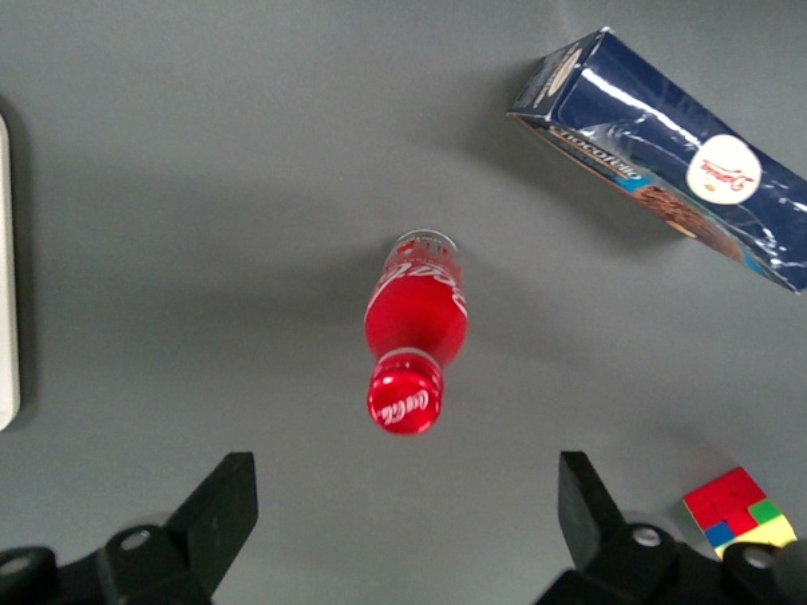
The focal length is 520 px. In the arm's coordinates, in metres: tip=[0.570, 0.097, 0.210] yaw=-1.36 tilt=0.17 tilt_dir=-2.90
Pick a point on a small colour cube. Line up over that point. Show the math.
Small colour cube: pixel (738, 511)
Where the gripper would land: (407, 399)
Error right in the image ≈ 0.239 m
Error up in the image ≈ -0.192 m
Image right, in the arm's axes = (cos(yaw), sin(yaw)) = (cos(-1.36), sin(-1.36)) = (0.209, -0.978)
Image up, in the arm's axes = (-sin(yaw), cos(yaw)) = (0.978, 0.209)
Move = error right * image right + error up * image up = 0.239 * (0.209, -0.978) + (-0.192) * (0.978, 0.209) = (-0.138, -0.274) m
Target = tip + move = (0.570, 0.097) + (-0.138, -0.274) = (0.432, -0.177) m
Distance to move = sqrt((-0.138)^2 + (-0.274)^2) = 0.307 m
Already lined up (within 0.02 m)? 0.307 >= 0.02, so no
